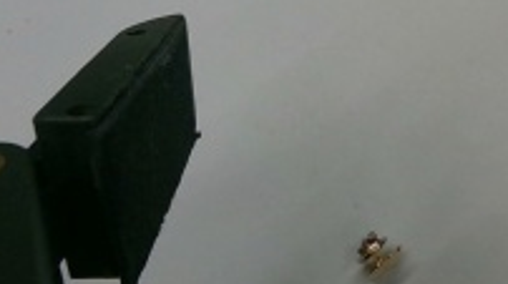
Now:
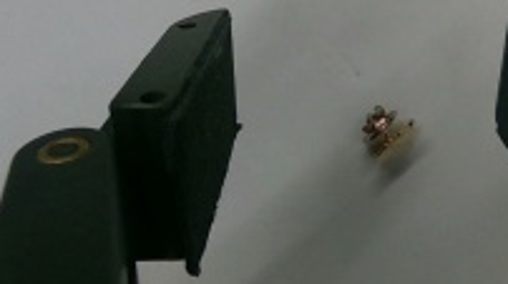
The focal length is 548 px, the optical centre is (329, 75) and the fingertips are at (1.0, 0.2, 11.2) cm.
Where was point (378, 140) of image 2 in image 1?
[370, 261]
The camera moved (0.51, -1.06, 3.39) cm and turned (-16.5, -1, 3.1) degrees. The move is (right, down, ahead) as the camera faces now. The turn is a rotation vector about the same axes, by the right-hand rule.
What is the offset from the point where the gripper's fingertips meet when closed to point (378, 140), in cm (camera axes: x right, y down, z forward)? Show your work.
Same point in image 1: (370, 261)
Lens distortion: small
Corrected for the turn = (370, 261) rotated by (16.5, 1, -3.1) degrees = (383, 94)
Shift in y = 94 − 140 = -46 px
Pixels from centre = 94 − 75 = 19 px
Depth = (focal length × move down − pixels from centre × move ahead) / shift = (548 × (-1.06) − 19 × 3.39) / (-46) = (-580.88 − 64.41) / (-46) = -645.29 / (-46) = 14.0 cm
Right of the camera = (x − centre x) × depth / focal length = (378 − 329) × 14.0 / 548 = 1.3 cm
Down from the camera = (y − centre y) × depth / focal length = (140 − 75) × 14.0 / 548 = 1.7 cm
From the fingertips = (right, down, depth) − fingertips = (1.3, 1.7, 14.0) − (1.0, 0.2, 11.2) = (0.3, 1.5, 2.8) cm
Between the fingers? no
